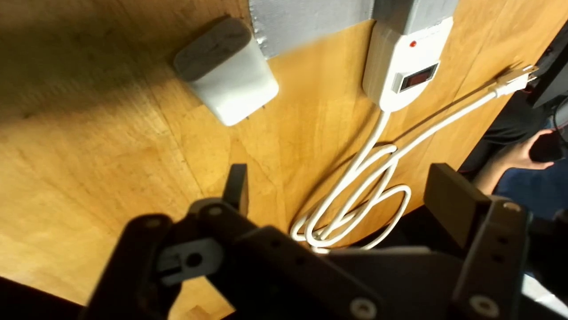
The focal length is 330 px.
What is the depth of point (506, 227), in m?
0.100
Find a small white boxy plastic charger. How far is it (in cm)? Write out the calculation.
Location: (222, 66)
Edges: (202, 35), (256, 109)
Apparent span = sqrt((256 - 202)**2 + (109 - 35)**2) = 92 px
True span ~ 4.8 cm
Depth = focal length * true span / apparent span = 330 * 4.8 / 92 = 17.2 cm
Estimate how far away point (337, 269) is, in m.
0.077
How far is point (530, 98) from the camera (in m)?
0.505
